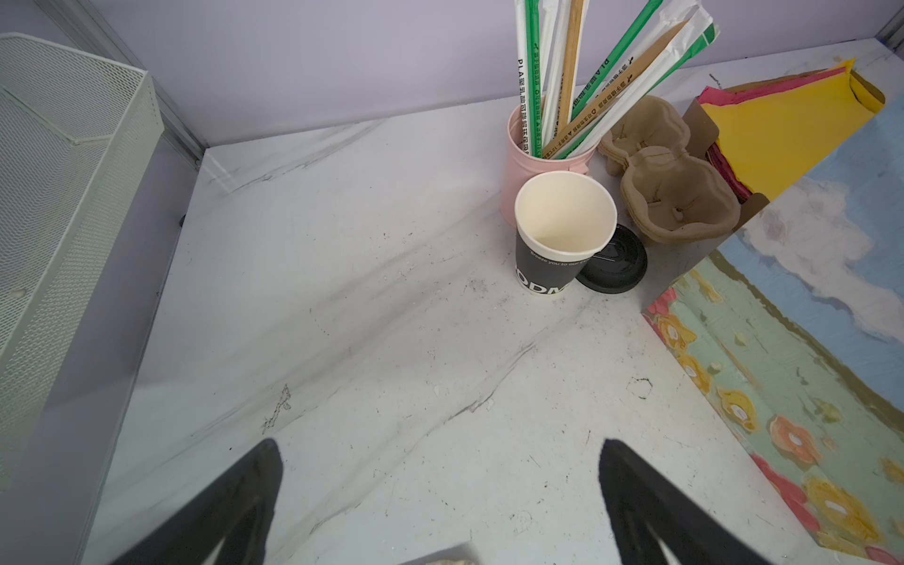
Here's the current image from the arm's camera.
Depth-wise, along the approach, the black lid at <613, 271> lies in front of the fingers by 25.7 cm.
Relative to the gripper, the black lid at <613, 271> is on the right.
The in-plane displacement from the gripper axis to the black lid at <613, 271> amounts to 19.5 cm right and 6.6 cm down.
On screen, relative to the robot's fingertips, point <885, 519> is lower.
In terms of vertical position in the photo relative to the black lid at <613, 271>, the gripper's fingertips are further down.
